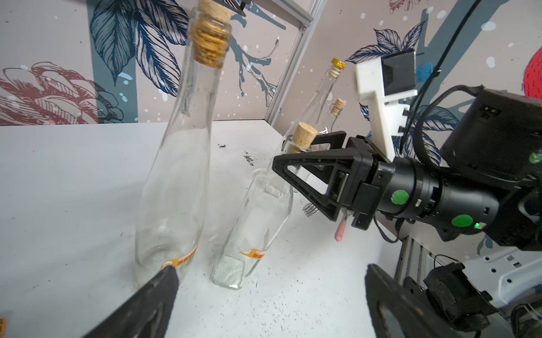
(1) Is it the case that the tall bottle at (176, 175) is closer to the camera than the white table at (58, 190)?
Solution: yes
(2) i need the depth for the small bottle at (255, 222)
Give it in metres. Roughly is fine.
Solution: Estimated at 0.22 m.
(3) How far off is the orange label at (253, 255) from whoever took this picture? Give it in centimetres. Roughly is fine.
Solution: 25 cm.
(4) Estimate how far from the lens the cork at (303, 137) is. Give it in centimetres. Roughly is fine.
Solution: It's roughly 19 cm from the lens.
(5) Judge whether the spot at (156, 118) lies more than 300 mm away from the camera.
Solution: yes
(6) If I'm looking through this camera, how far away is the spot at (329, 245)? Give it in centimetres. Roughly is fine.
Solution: 48 cm or so.
